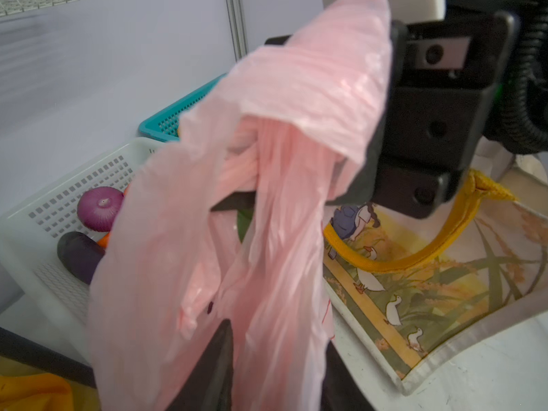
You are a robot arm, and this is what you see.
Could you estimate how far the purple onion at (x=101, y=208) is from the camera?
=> 37.7 cm
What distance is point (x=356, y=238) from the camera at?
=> 29.1 cm
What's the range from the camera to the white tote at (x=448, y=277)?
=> 22.7 cm
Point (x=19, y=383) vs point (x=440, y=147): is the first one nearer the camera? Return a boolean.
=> false
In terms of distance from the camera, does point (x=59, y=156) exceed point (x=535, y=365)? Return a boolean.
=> true
